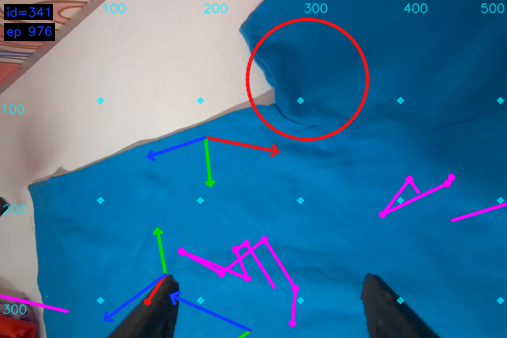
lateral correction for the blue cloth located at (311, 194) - right 3.3 centimetres
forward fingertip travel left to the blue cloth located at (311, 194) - 8.1 centimetres
